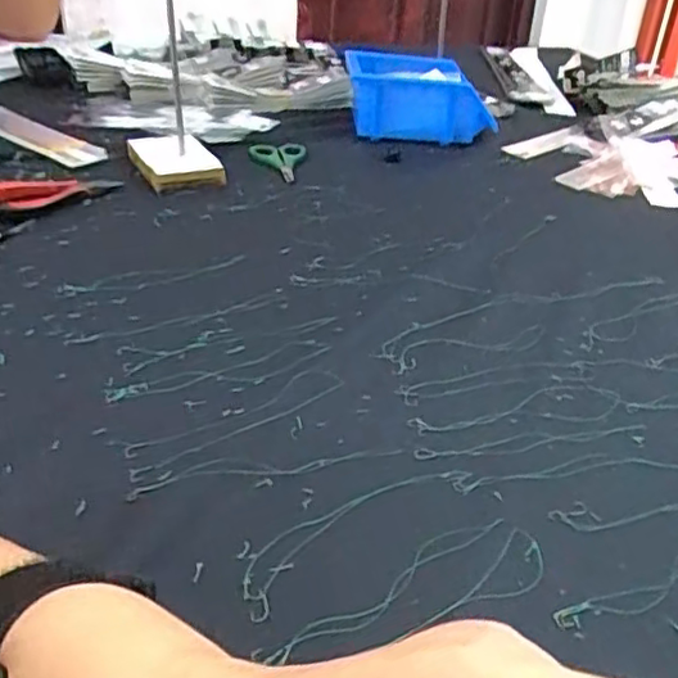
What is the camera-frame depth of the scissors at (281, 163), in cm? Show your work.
Edges: (248, 154), (307, 154)
Actual span parallel to the image plane ~ 6.3 cm
Span in pixels = 307 - 248 = 59 px
Focal length ~ 730 px
Depth = focal length * actual span / span in pixels = 730 * 6.3 / 59 = 77.9 cm
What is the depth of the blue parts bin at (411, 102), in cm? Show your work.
Edges: (352, 111), (497, 122)
Actual span parallel to the image plane ~ 18.3 cm
Span in pixels = sqrt((497 - 352)**2 + (122 - 111)**2) = 145 px
Depth = focal length * actual span / span in pixels = 730 * 18.3 / 145 = 92.1 cm
